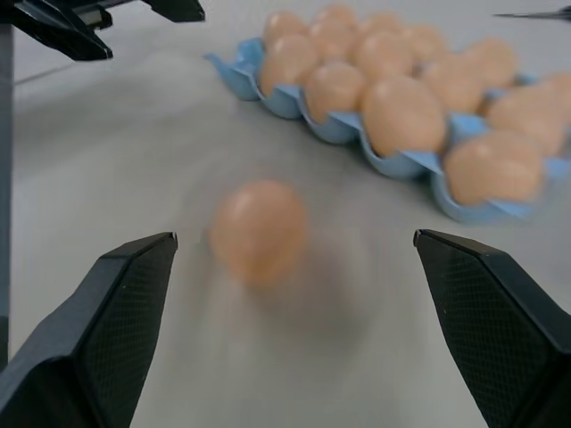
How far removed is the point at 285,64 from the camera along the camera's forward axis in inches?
8.75

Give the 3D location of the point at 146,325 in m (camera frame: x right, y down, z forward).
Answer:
(-0.030, 0.025, 0.078)

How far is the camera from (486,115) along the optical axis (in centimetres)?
20.0

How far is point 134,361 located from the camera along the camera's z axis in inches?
2.81

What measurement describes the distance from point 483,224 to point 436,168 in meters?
0.036

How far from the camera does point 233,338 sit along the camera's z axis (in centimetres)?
14.2

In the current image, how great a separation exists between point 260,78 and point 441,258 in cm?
18.7

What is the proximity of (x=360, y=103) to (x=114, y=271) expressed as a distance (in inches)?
6.73

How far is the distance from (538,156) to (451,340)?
122 millimetres

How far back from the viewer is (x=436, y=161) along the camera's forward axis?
0.177 m

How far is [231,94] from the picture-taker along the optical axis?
0.919ft

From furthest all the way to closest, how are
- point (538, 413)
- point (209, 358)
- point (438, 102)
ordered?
1. point (438, 102)
2. point (209, 358)
3. point (538, 413)

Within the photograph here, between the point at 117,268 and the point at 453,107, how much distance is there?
20.0 cm

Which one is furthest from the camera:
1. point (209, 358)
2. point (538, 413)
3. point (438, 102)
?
point (438, 102)

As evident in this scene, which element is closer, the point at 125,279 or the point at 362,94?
the point at 125,279

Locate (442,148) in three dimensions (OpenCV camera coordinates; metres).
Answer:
(0.085, -0.034, 0.184)

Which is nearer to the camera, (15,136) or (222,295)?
(222,295)

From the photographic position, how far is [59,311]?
0.202ft

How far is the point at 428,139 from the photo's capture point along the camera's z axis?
0.180 meters

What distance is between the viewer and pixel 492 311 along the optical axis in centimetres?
6.8

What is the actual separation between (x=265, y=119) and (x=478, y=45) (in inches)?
5.88

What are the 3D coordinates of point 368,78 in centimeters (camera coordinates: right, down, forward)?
(5.2, -8.0, 20.8)
